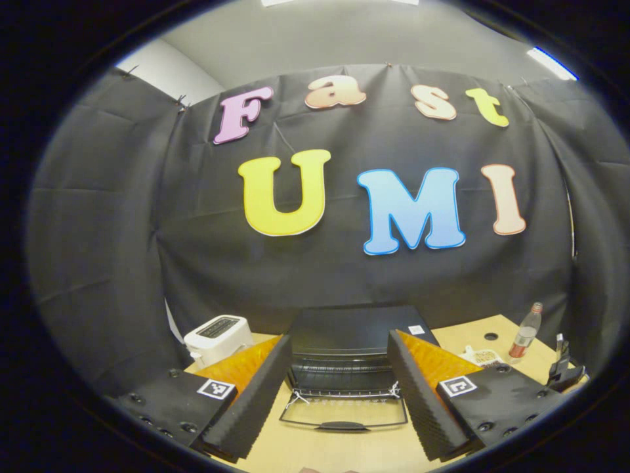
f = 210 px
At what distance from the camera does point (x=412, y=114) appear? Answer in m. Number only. 0.626
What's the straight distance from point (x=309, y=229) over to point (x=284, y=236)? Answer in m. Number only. 0.094
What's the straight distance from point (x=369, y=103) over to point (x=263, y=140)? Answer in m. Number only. 0.456
